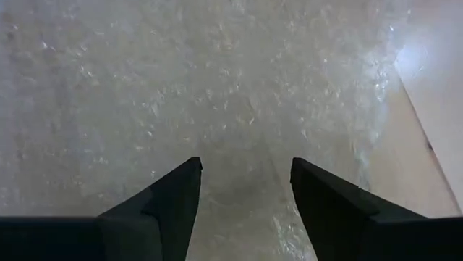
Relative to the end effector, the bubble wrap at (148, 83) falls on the left.
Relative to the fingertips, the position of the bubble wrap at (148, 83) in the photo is higher.
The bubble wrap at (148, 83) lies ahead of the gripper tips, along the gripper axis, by 18 mm.
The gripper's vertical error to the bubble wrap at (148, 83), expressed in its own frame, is 38 mm up.
